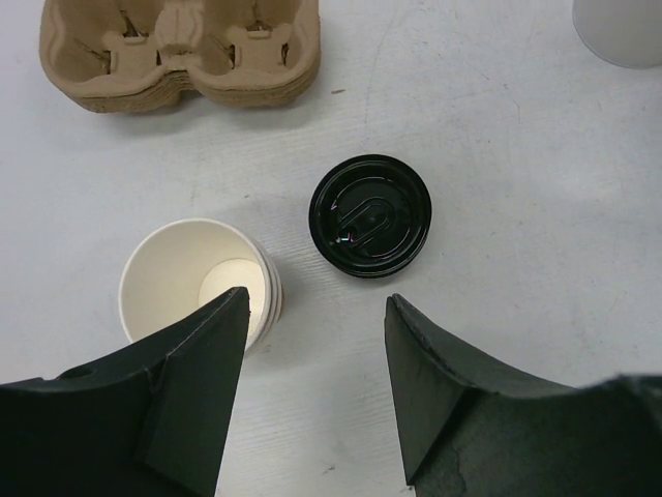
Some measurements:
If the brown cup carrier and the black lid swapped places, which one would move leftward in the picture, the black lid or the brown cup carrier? the black lid
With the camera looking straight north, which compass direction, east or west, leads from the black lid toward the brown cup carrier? west
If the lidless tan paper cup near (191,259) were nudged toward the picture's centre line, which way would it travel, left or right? right
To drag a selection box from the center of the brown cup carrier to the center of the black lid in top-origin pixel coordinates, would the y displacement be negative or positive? positive
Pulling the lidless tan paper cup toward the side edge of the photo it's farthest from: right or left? right
